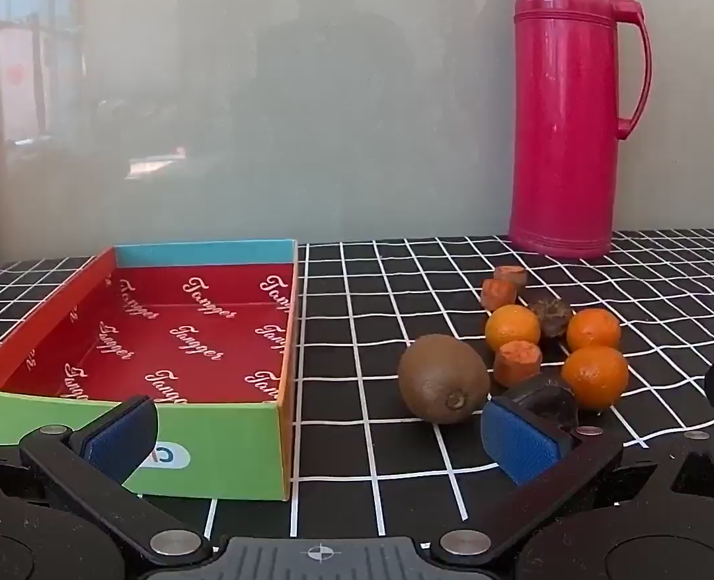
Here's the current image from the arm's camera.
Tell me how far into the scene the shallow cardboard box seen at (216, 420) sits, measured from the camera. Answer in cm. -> Roughly 19.0 centimetres
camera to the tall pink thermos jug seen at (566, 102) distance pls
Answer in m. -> Roughly 0.478 metres
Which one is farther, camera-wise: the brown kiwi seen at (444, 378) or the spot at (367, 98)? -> The spot at (367, 98)
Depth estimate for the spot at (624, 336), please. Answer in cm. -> Roughly 35.4 centimetres
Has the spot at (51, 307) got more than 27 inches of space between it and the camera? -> No
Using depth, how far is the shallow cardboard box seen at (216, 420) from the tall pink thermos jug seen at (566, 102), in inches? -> Roughly 18.9 inches
